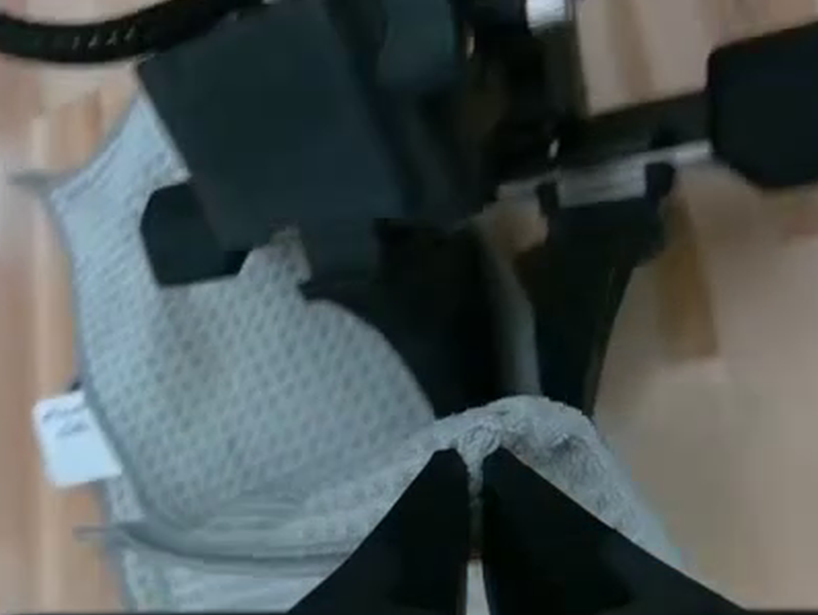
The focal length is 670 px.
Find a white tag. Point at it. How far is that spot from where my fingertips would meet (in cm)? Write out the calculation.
Where the fingertips would meet: at (468, 480), depth ≈ 11.0 cm
White tag: at (79, 453), depth ≈ 26.7 cm
Forward = object depth - fingertip depth = 26.7 - 11.0 = 15.7 cm
Right of the fingertips ≈ -14.2 cm
Down from the fingertips ≈ 1.7 cm
Straight-line distance = √(forward² + right² + down²) = √(15.7² + (-14.2)² + 1.7²) = 21.2 cm
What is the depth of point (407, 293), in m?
0.172
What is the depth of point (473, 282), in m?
0.196
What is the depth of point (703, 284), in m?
0.184
